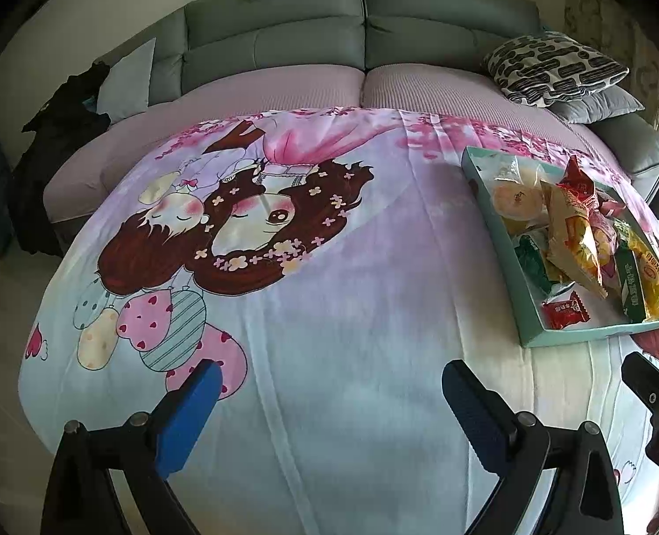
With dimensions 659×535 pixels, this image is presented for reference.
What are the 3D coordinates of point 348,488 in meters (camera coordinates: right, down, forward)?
(0.010, 0.121, 0.113)

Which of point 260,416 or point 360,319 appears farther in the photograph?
point 360,319

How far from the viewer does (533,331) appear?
0.449 feet

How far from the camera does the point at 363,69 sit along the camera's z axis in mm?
802

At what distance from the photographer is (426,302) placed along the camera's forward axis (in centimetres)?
18.1

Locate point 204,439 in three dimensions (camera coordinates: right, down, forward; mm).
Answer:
(-80, 108, 133)

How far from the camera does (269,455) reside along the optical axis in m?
0.127

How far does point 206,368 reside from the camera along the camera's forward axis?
0.096 meters

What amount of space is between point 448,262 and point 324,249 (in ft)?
0.327

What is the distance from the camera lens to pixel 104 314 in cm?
18.8

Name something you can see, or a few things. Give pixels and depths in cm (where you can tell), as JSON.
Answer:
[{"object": "cloth", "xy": [331, 313], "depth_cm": 18.3}, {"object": "grey sofa", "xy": [278, 41]}]

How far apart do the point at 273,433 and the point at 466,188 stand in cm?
28.2

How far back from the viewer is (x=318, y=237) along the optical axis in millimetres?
227

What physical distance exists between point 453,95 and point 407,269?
50.2cm

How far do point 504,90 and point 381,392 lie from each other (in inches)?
28.46

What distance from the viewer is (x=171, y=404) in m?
0.070

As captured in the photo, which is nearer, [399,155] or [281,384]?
[281,384]

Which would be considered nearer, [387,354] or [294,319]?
[387,354]
